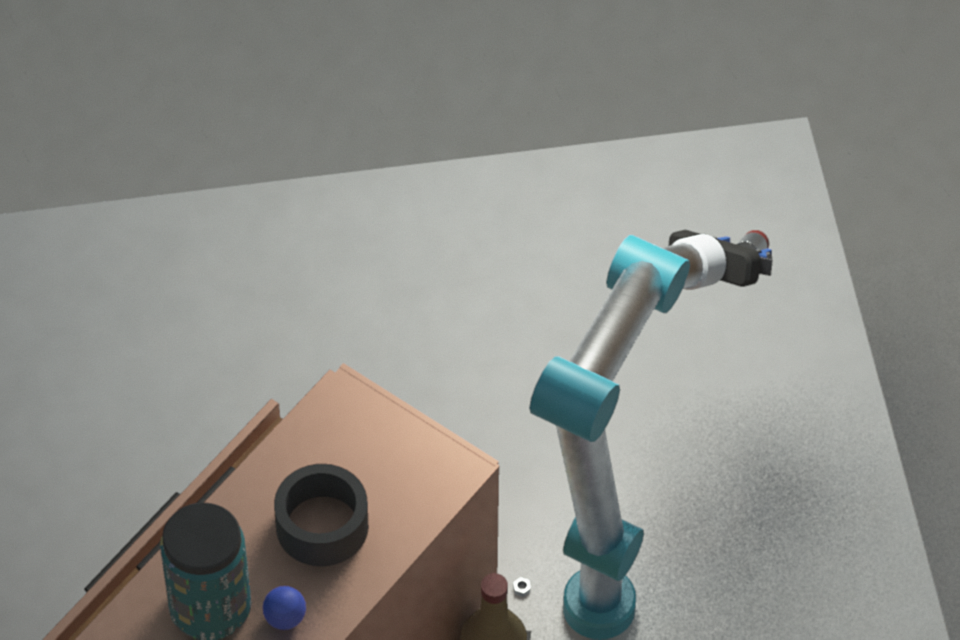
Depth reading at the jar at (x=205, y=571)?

approximately 3.39 m

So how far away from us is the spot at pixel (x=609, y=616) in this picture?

approximately 3.98 m

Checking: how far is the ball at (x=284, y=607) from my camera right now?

approximately 3.47 m

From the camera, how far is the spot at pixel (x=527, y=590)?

approximately 4.03 m

